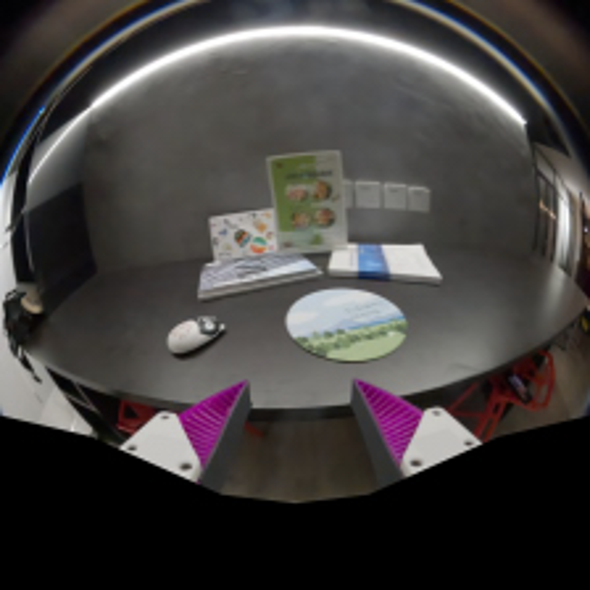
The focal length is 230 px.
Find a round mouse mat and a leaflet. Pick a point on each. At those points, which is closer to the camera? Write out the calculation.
Round mouse mat: pixel (346, 325), depth ≈ 38.7 cm
Leaflet: pixel (306, 198), depth ≈ 64.1 cm
Compare the depths: 38.7 < 64.1
Closer to the camera: round mouse mat
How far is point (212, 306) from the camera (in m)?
0.479
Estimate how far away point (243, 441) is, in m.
1.017
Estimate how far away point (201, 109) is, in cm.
53.7
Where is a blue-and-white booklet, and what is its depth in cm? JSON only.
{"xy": [388, 262], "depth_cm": 59.4}
